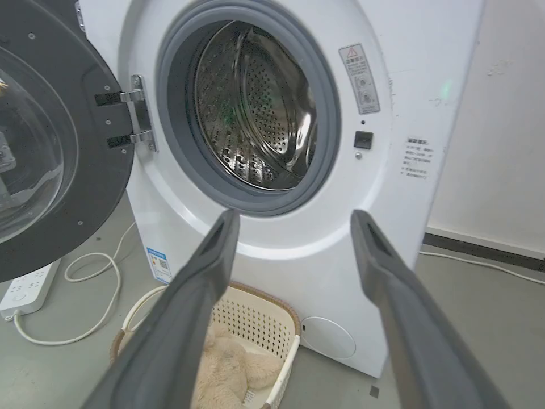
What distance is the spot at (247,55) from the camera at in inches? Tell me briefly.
23.4 inches, roughly.

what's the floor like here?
Plain, smooth grey floor

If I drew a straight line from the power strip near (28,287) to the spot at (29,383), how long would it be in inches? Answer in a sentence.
I get 12.0 inches.

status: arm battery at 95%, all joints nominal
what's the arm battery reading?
95%

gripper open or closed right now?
The gripper is open.

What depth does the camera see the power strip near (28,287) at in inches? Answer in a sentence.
Its depth is about 30.8 inches.

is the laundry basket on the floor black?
No, it's cream-coloured.

